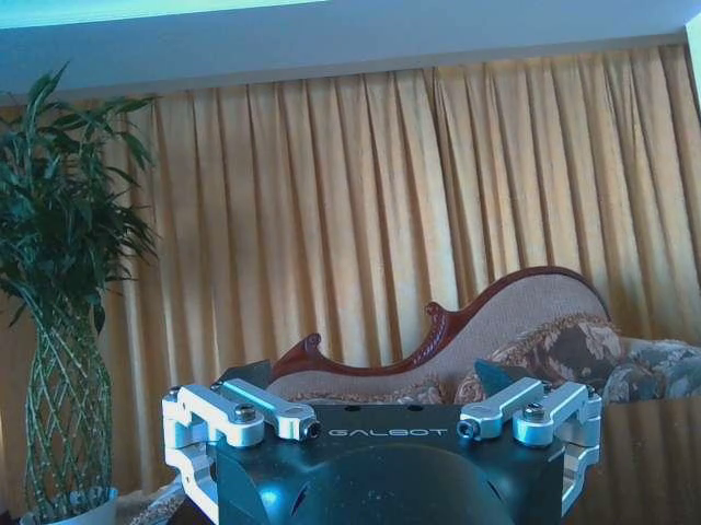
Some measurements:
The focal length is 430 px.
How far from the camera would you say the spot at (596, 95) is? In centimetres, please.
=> 265 cm
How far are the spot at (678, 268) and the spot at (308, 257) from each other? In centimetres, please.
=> 222 cm
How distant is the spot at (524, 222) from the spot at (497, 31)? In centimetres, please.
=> 106 cm
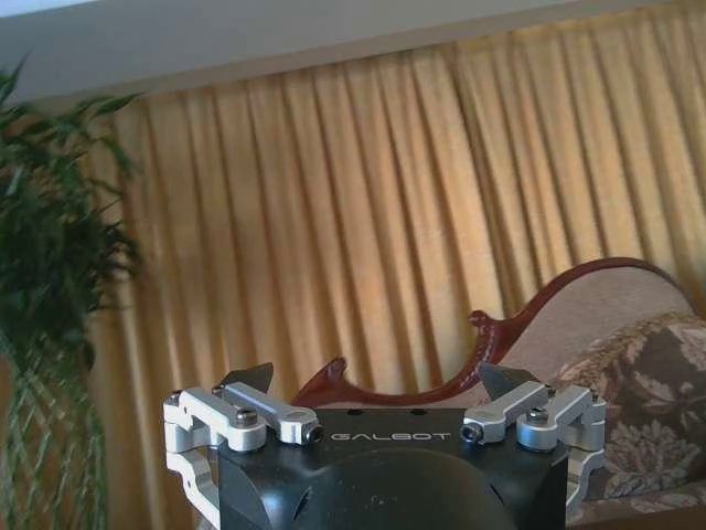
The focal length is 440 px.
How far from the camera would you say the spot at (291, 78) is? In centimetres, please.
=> 230 cm
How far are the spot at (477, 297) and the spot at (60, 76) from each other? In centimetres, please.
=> 216 cm
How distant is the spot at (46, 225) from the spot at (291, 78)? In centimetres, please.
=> 143 cm
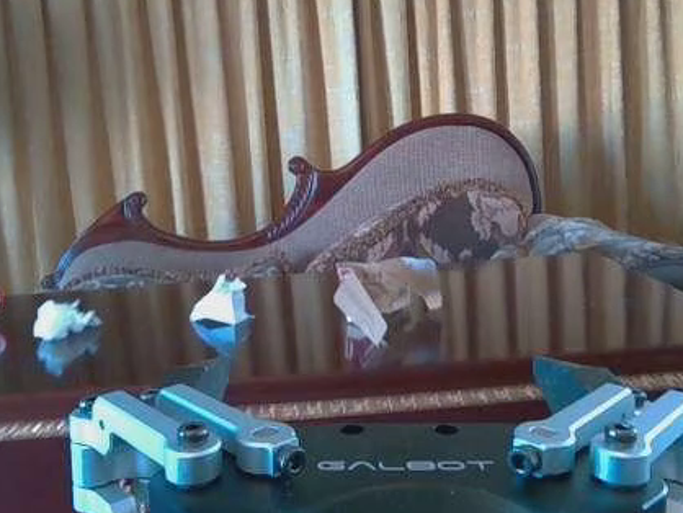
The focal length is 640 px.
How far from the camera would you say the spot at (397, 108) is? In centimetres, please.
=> 269 cm
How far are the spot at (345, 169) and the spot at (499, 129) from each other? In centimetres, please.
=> 54 cm
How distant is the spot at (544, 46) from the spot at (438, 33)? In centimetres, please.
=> 46 cm
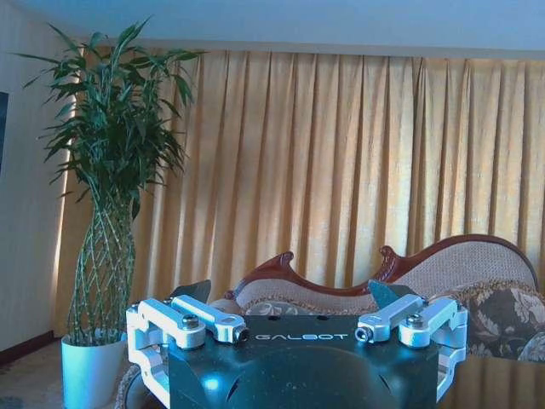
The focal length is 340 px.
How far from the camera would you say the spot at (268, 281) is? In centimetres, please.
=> 190 cm
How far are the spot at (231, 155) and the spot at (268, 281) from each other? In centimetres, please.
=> 110 cm
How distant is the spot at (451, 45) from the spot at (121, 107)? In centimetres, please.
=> 209 cm
